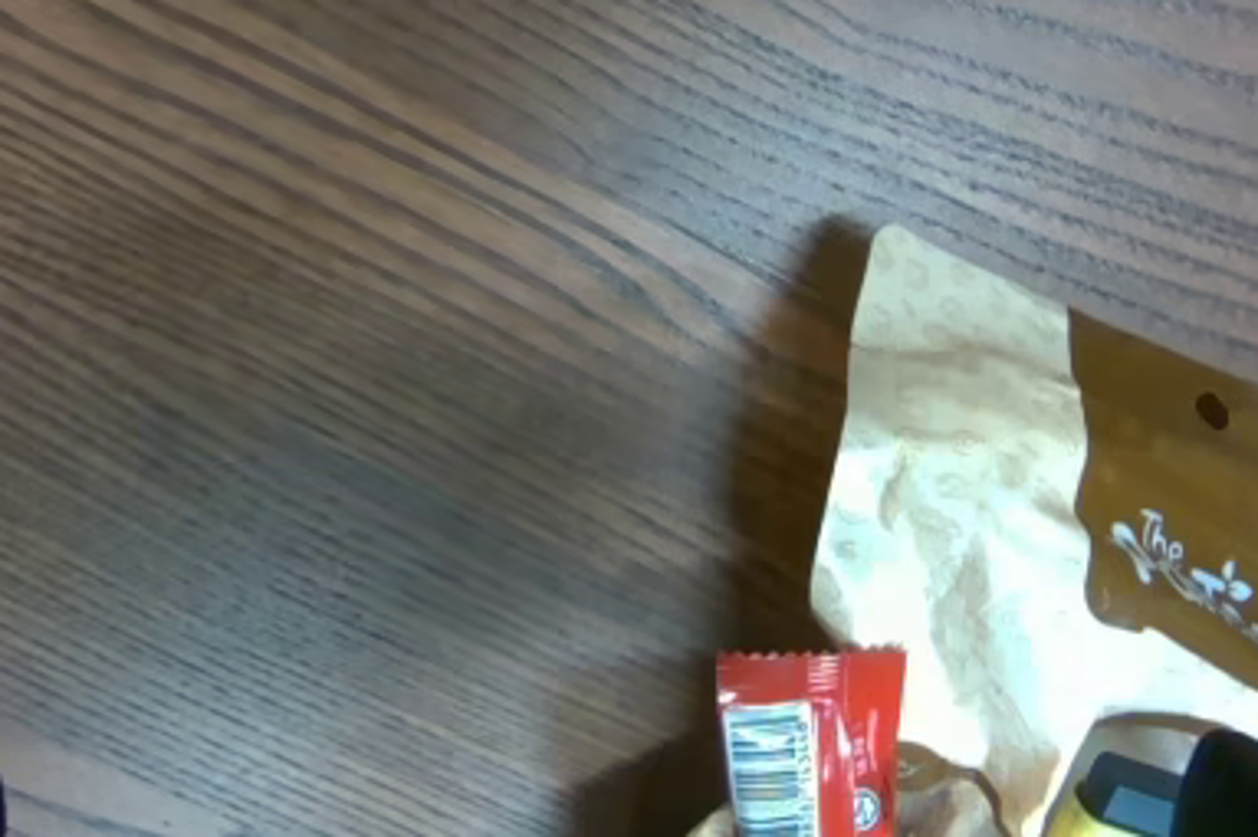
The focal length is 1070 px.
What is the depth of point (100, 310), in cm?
21.3
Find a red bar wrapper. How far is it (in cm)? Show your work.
Position in the image: (809, 707)
Opposite edges: (737, 828), (891, 828)
Span in the image = 891 - 737 = 154 px
True span: about 2.8 cm
Distance from the camera = focal length * true span / span in the image = 1070 * 2.8 / 154 = 19.5 cm
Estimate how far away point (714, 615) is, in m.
0.233
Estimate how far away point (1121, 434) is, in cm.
18.9
